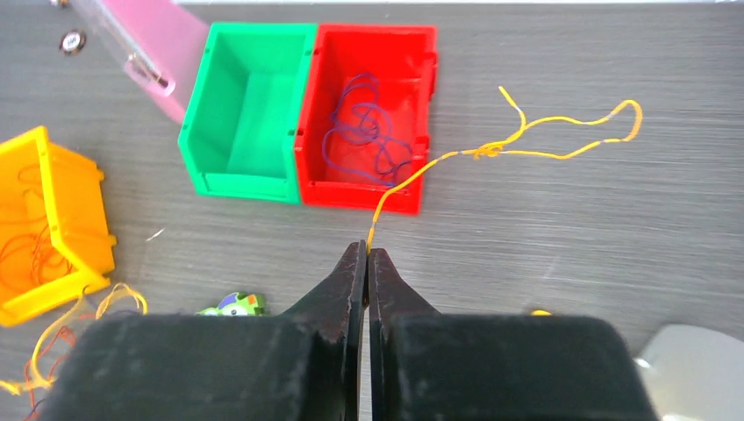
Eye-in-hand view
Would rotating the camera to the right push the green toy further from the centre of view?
yes
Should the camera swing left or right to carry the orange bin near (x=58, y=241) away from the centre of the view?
right
